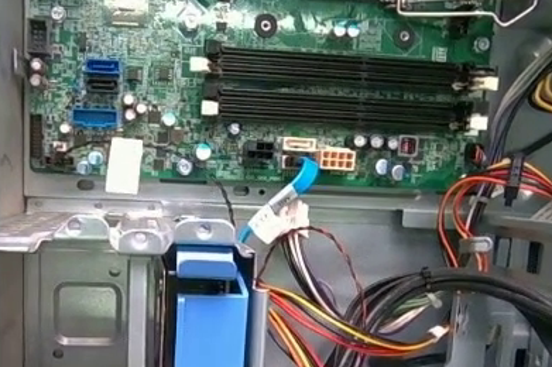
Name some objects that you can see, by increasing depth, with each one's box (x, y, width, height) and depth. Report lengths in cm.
1. blue plastic latch: [175, 246, 62, 35]; 15.7 cm
2. black memory slot: [206, 41, 264, 52]; 28.5 cm
3. black memory slot: [217, 88, 255, 45]; 30.0 cm

